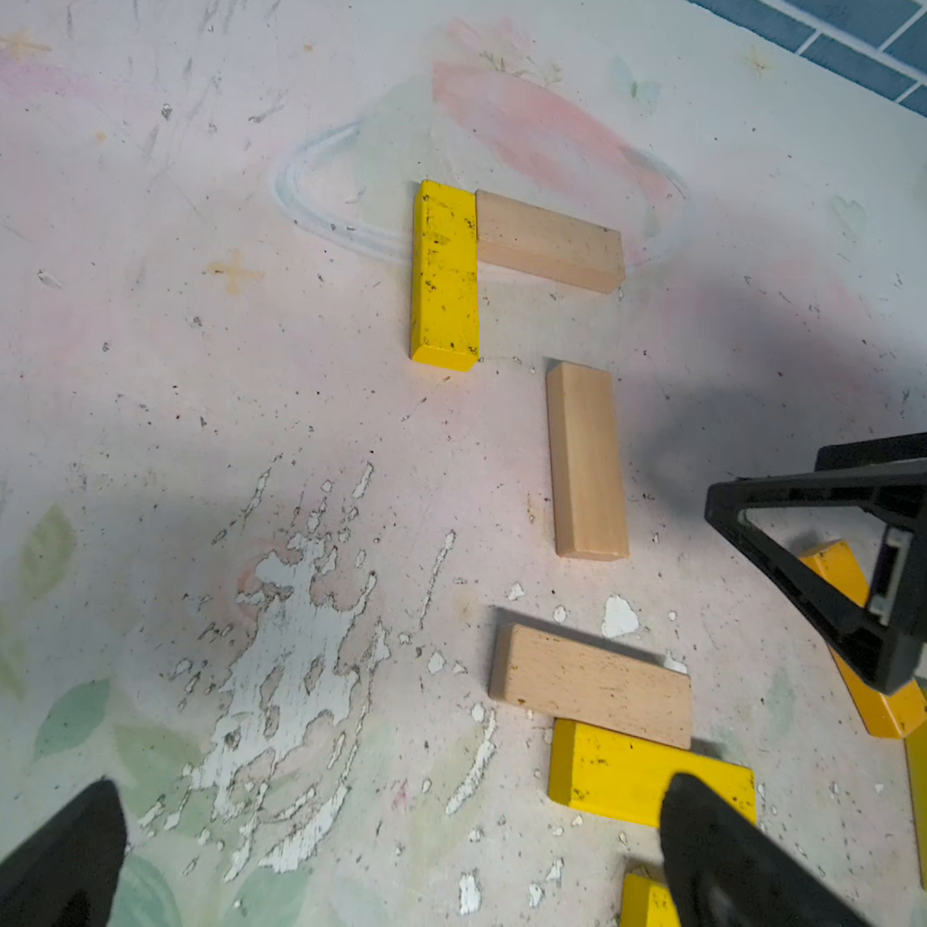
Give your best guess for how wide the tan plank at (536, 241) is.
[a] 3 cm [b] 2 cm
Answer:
a
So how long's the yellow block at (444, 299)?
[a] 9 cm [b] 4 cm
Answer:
a
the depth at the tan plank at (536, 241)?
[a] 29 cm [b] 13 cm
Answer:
a
